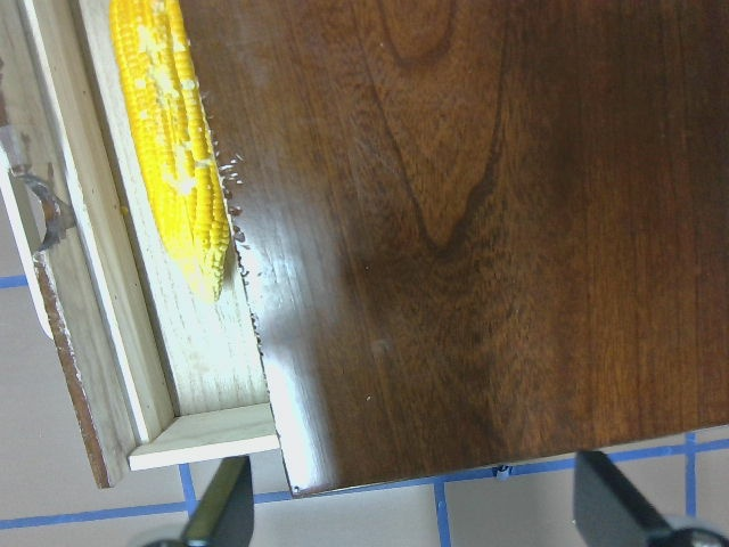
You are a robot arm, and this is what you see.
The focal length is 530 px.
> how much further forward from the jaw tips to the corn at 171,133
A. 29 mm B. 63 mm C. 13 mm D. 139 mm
D. 139 mm
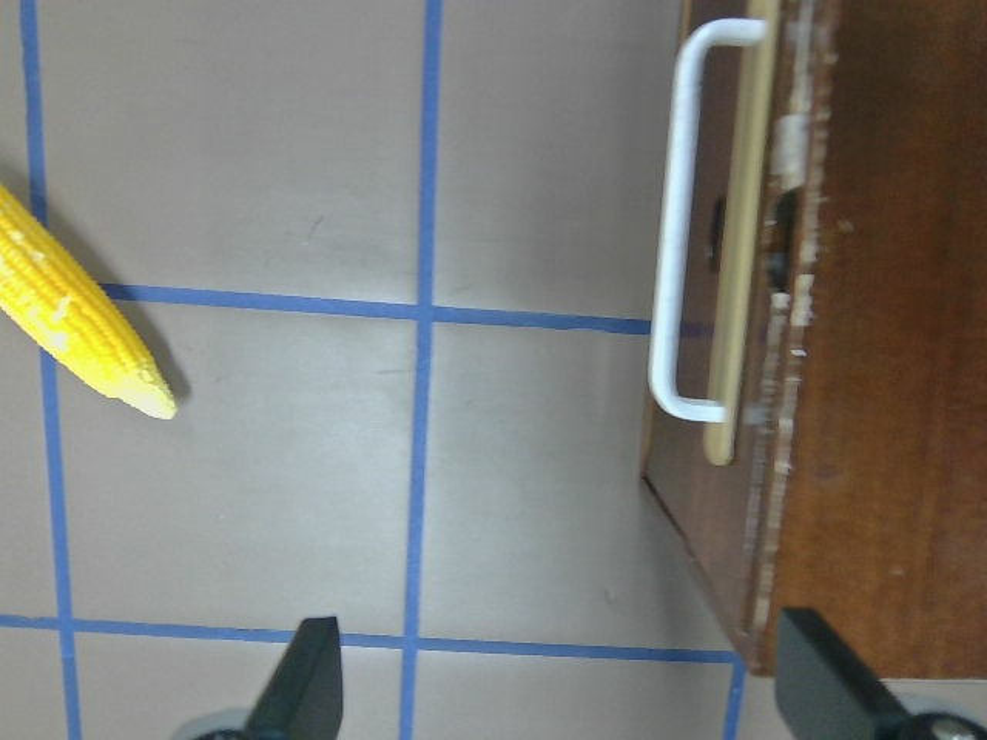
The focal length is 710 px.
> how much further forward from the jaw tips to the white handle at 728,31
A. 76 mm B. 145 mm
B. 145 mm
